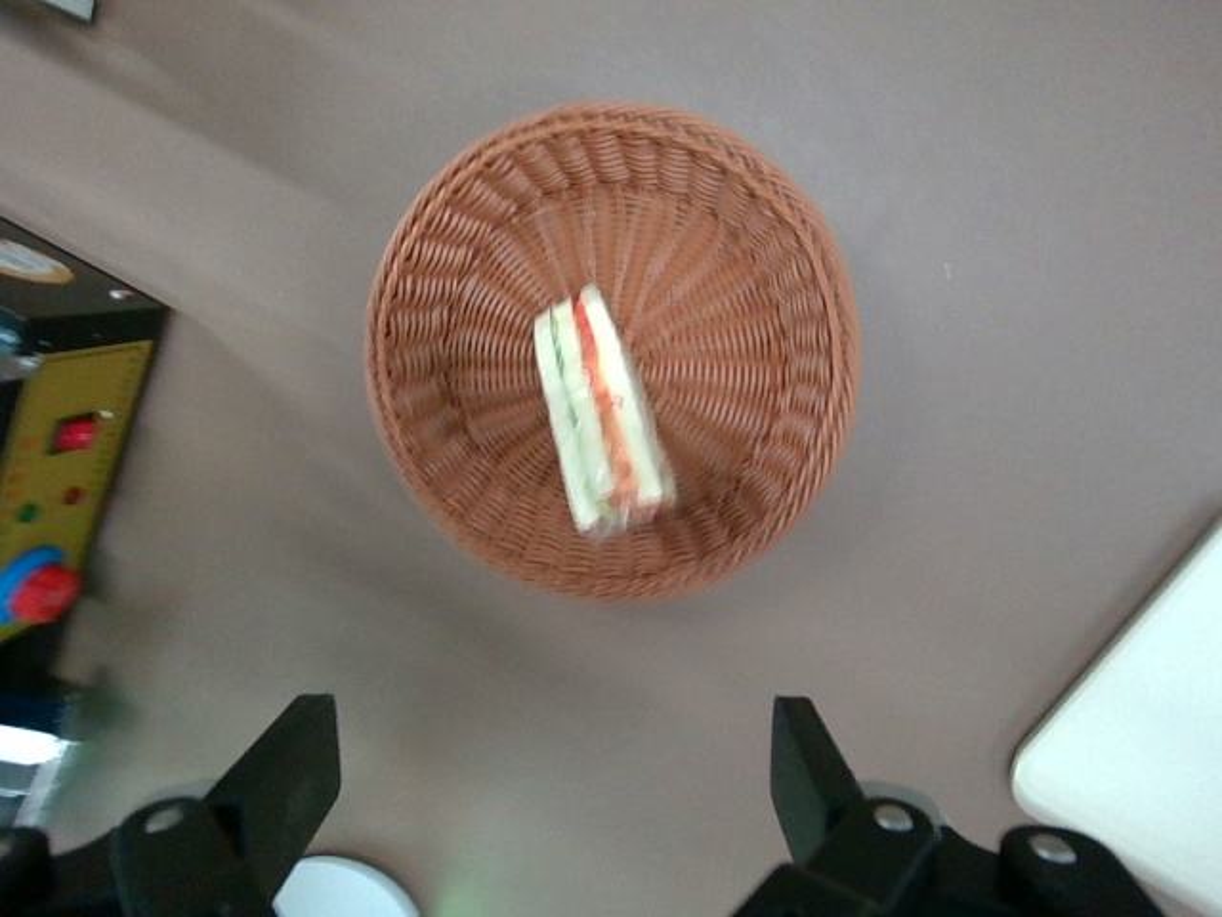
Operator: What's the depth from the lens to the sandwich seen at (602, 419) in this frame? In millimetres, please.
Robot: I'd say 405 mm.
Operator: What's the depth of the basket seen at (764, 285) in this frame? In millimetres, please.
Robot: I'd say 454 mm.
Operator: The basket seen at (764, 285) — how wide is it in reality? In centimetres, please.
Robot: 28.9 cm wide.
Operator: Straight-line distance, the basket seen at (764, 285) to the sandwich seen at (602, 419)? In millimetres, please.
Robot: 139 mm
